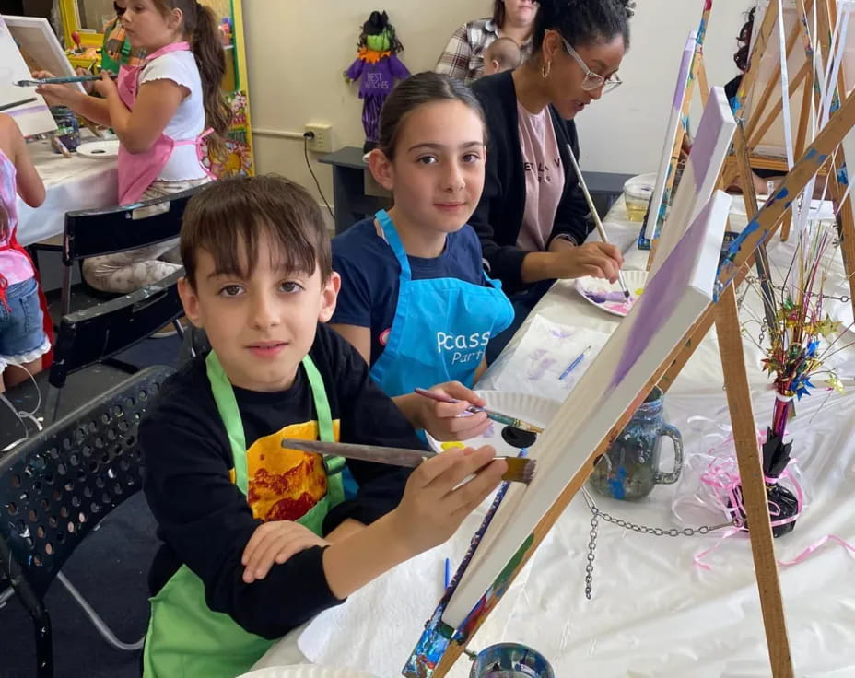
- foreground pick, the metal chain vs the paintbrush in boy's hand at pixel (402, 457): The paintbrush in boy's hand
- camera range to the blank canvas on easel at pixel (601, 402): 2.8 feet
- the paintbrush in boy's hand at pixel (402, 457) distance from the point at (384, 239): 2.1 feet
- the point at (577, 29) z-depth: 6.5 feet
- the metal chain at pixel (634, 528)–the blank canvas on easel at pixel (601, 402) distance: 1.6 feet
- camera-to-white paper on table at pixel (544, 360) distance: 5.6 feet
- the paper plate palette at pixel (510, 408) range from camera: 4.7 feet
